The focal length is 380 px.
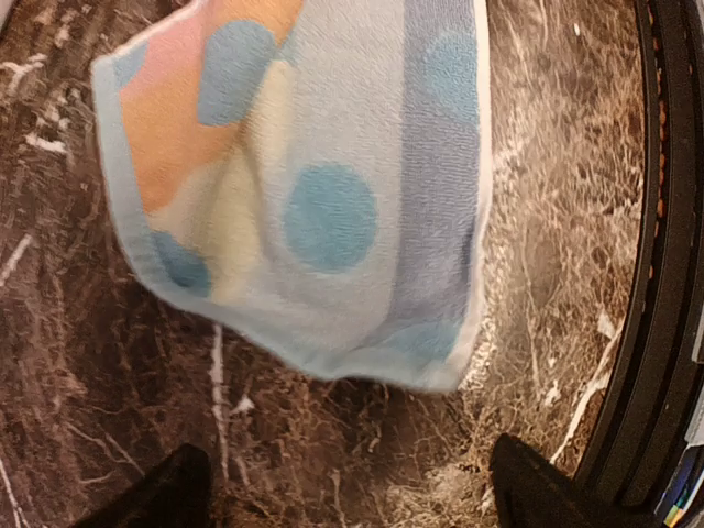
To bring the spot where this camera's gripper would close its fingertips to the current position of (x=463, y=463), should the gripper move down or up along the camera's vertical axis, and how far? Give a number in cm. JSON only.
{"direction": "down", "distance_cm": 4.0}

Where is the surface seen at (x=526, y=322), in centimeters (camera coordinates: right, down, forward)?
(7.9, 2.5, 14.9)

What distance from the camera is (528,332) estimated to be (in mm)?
149

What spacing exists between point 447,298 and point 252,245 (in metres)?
0.08

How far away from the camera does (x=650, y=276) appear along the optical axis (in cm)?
14.2

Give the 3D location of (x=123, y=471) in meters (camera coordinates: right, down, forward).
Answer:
(-0.127, 0.120, 0.171)

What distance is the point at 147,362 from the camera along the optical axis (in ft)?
0.54

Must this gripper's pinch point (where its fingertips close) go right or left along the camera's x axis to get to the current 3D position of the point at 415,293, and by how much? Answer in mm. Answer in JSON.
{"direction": "right", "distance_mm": 27}

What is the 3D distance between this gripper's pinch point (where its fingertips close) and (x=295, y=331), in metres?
0.07

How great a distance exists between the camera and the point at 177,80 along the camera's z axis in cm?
14.8

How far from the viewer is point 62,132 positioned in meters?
0.16

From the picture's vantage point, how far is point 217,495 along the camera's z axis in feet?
0.55

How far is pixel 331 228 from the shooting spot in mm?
150

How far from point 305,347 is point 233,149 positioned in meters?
0.09

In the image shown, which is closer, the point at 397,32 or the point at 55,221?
the point at 397,32

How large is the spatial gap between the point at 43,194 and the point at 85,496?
0.19 metres

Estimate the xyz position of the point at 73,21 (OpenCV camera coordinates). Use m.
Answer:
(-0.164, -0.148, 0.154)

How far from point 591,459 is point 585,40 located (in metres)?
0.21

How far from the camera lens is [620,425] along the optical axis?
14.8 centimetres

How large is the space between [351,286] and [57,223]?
161mm

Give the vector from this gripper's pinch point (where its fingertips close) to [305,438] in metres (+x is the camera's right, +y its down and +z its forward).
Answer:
(-0.020, 0.025, 0.068)

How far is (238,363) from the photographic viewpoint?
0.16m

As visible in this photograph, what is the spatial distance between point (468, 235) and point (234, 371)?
0.382 feet
